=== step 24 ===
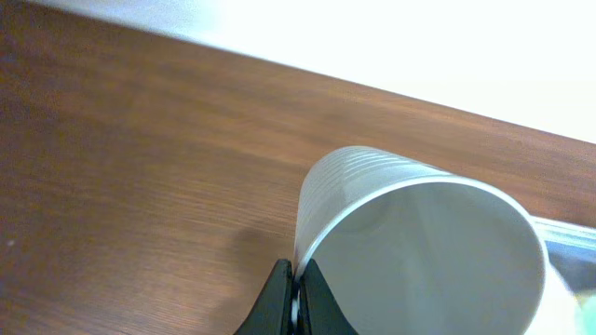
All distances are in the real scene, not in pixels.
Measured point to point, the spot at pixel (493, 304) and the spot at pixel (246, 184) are 337 millimetres apart.
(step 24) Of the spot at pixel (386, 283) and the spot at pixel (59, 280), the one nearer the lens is the spot at pixel (386, 283).
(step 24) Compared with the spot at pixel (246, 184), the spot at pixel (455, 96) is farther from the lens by 65 millimetres.
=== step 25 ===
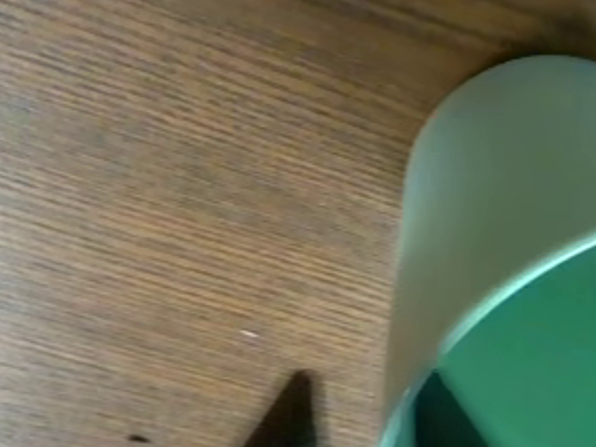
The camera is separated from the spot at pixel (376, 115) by 149 millimetres.
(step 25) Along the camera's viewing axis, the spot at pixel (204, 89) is 149 millimetres out.
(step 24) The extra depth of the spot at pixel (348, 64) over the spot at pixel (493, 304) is 333 millimetres.
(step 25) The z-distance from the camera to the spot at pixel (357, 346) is 180 millimetres.
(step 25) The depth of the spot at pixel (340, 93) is 148 millimetres.
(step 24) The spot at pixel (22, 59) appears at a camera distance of 411 millimetres.
